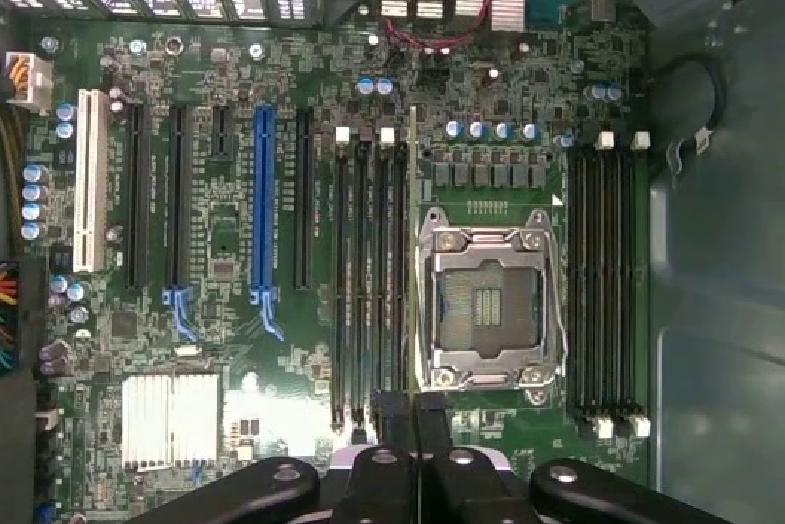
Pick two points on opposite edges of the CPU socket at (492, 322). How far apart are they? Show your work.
True size ≈ 8.2 cm
Edge pixels: (491, 227), (493, 388)
Size in the image = √((493 - 491)² + (388 - 227)²) = 161 px
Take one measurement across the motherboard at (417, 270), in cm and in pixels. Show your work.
True size ≈ 30.1 cm
Edge pixels: (51, 277), (646, 267)
Size in the image = √((646 - 51)² + (277 - 267)²) = 595 px
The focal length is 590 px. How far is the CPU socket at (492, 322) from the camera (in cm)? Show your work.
Distance = focal length × true size / size in the image = 590 × 8.2 / 161 = 30.0 cm
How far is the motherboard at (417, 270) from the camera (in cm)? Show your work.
Distance = focal length × true size / size in the image = 590 × 30.1 / 595 = 29.8 cm
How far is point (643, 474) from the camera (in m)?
0.311
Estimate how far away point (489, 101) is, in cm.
30.8
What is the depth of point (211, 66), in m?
0.293
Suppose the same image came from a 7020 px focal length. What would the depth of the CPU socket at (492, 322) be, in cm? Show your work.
Distance = focal length × true size / size in the image = 7020 × 8.2 / 161 = 357.5 cm
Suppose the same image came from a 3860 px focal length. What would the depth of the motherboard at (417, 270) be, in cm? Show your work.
Distance = focal length × true size / size in the image = 3860 × 30.1 / 595 = 195.3 cm
